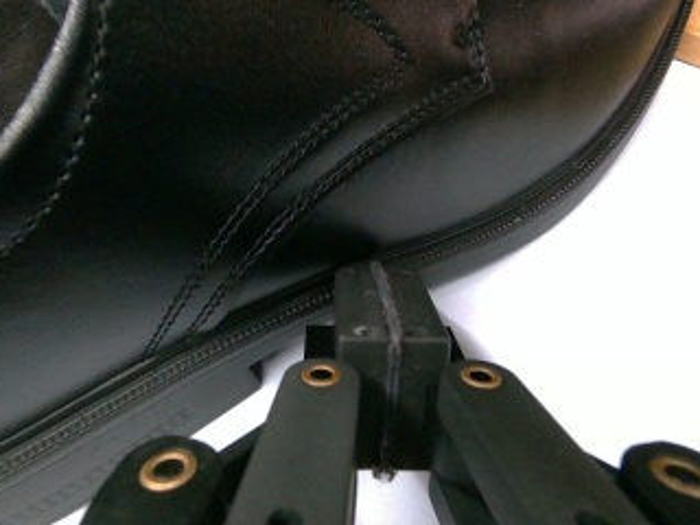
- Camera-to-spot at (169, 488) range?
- The spot at (169, 488) sits about 2.1 inches away.
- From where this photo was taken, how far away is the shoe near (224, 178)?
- That's 2.7 inches.
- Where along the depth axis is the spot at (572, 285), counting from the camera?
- Its depth is about 5.1 inches.
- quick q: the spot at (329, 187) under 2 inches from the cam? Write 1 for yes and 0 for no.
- 0
